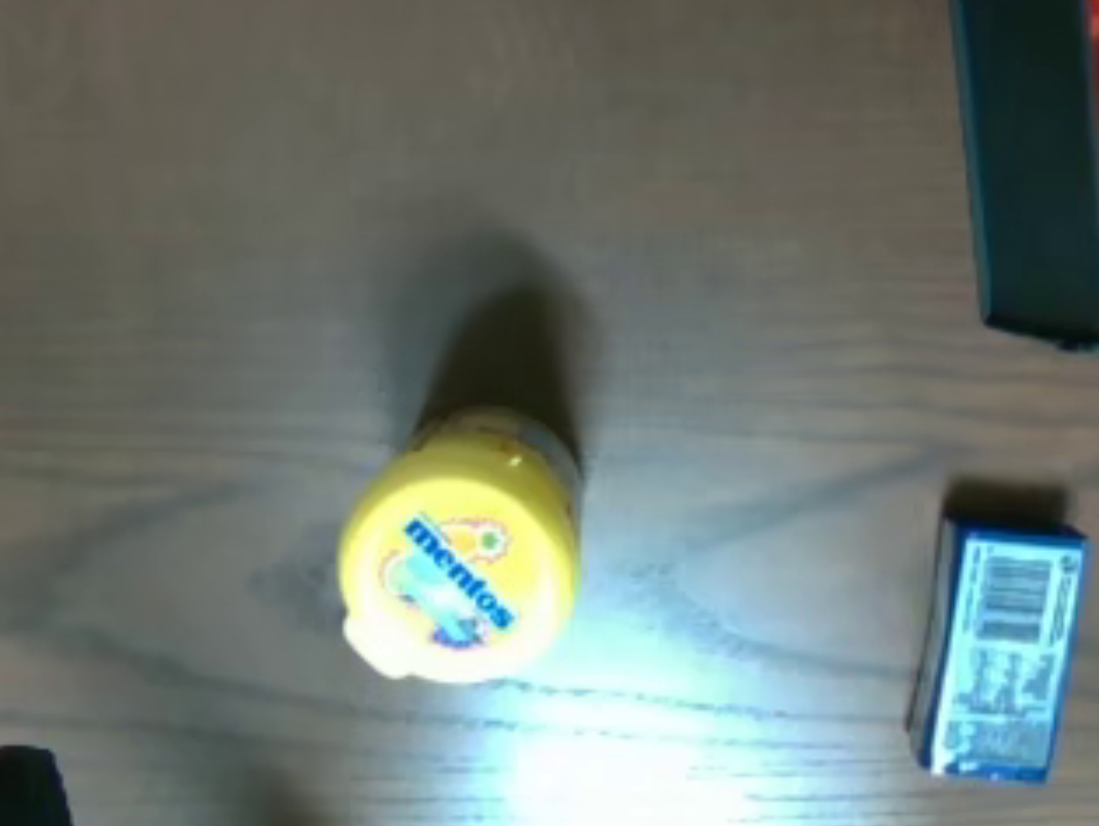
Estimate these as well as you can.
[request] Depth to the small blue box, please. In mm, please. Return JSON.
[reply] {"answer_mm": 329}
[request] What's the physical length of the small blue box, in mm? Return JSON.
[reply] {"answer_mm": 76}
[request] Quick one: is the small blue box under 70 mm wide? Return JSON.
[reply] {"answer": true}
